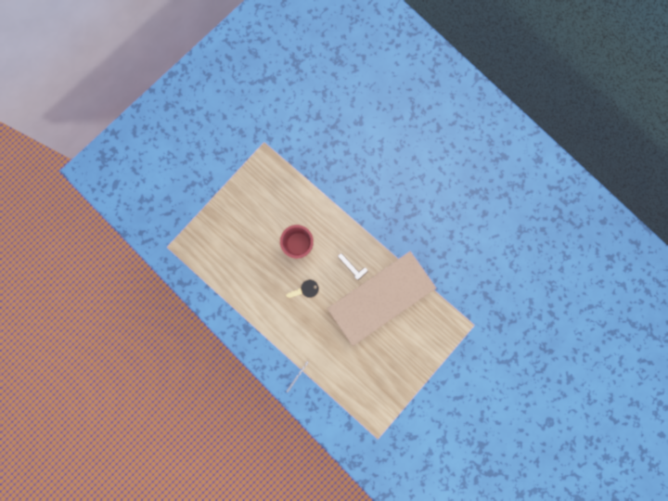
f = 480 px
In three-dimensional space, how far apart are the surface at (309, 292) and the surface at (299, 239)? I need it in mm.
75
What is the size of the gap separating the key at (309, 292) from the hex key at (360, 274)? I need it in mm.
45
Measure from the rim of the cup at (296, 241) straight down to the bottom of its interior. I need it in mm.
27
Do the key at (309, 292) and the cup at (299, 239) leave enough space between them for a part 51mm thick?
No.
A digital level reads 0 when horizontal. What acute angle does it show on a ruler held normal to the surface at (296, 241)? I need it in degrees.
90
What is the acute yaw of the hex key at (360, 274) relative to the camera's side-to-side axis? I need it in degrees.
48
